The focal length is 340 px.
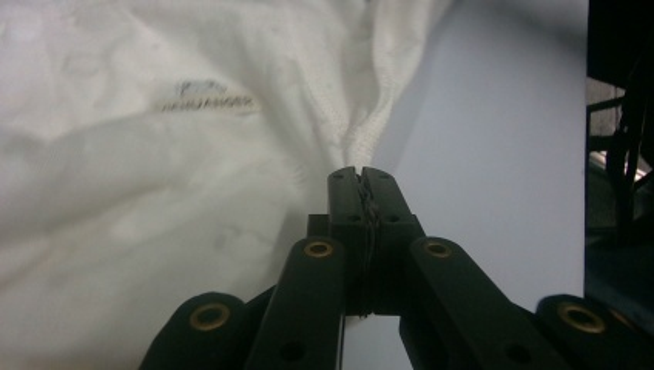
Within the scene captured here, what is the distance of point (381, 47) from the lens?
0.582ft

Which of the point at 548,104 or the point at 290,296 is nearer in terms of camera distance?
the point at 290,296

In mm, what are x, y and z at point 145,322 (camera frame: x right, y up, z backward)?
(-57, -43, -105)

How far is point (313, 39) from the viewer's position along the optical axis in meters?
0.18

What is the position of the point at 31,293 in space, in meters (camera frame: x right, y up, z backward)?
(-0.092, -0.034, -0.104)

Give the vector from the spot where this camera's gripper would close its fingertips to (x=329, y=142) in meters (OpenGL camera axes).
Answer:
(-0.009, 0.026, -0.028)

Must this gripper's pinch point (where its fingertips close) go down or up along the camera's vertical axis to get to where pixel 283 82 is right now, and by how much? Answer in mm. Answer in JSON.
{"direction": "up", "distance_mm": 56}

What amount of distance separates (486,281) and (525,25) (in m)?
0.24

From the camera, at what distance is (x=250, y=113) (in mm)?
148

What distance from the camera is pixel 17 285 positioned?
0.341 feet

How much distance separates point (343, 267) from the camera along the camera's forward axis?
0.228 feet

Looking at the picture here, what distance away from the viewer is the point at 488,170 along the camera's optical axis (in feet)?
0.55

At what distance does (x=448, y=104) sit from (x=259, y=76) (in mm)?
100

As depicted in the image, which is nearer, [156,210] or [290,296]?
[290,296]

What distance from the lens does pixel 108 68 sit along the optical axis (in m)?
0.14

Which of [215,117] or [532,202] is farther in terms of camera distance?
[532,202]

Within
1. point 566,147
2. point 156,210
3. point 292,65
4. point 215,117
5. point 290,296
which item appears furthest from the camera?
point 566,147

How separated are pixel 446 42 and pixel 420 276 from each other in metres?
0.18

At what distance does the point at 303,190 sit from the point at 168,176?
0.152ft

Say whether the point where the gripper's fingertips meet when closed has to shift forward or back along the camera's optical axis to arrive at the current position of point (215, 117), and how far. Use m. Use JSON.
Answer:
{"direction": "forward", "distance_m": 0.026}

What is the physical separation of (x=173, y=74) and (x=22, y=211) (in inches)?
3.16

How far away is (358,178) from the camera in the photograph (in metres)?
0.12

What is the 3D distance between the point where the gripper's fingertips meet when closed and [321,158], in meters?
0.03

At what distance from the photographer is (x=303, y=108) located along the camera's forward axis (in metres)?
0.15

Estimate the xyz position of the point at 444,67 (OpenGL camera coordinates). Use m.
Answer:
(0.068, 0.069, -0.194)

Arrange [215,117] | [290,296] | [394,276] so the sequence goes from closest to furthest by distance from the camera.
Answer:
[290,296] → [394,276] → [215,117]

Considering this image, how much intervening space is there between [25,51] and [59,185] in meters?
0.08
